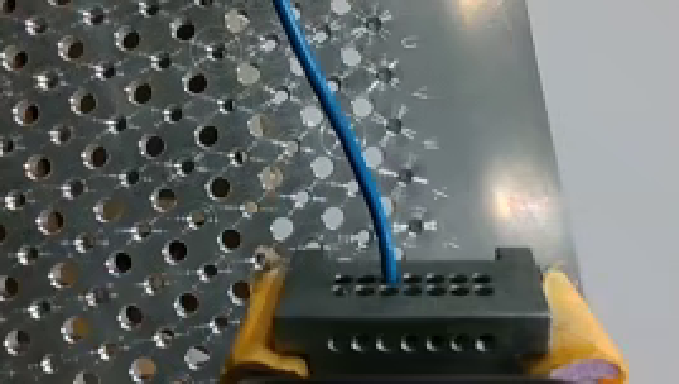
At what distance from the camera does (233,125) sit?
28.9cm

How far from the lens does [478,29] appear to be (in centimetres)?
29.5

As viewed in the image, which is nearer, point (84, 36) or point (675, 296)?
point (84, 36)

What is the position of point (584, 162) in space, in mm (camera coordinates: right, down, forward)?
(100, -12, 304)

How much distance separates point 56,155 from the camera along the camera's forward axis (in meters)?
0.285

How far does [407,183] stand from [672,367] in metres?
0.140

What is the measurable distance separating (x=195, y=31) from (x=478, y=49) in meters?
0.108

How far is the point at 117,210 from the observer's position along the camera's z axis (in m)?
0.287

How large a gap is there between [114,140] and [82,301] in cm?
6.0

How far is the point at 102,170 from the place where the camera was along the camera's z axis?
28.6 cm

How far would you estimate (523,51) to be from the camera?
296mm

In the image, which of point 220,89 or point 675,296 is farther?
point 675,296

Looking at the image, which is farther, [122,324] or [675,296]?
[675,296]

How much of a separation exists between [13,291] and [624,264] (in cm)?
23.7

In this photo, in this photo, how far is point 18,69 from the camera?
28.5 centimetres

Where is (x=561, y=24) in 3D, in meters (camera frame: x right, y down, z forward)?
(0.090, -0.068, 0.301)

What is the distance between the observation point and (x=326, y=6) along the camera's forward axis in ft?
0.955

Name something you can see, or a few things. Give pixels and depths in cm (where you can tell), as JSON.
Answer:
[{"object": "blue cable", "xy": [304, 59]}, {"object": "black connector", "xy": [412, 327]}, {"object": "perforated table", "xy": [51, 122], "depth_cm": 28.5}]
